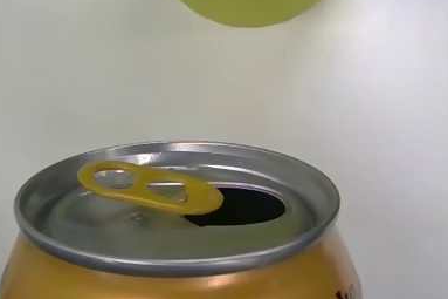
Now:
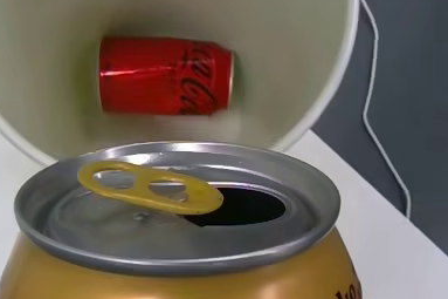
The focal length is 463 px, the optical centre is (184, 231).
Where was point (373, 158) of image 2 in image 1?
out of view
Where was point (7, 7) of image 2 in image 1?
out of view
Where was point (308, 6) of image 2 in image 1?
out of view
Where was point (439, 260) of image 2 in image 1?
out of view
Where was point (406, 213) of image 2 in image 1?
out of view
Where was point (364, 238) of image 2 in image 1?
out of view
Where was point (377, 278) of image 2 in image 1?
out of view
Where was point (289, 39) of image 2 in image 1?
out of view
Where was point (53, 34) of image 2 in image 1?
out of view
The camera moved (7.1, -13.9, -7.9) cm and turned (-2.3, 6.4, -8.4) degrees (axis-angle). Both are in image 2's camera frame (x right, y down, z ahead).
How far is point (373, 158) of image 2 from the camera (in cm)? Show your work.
Match in image 1: out of view, so can't triangulate
Depth ~ 52.7 cm
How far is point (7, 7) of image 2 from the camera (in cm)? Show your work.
Match in image 1: out of view, so can't triangulate
Depth ~ 28.0 cm
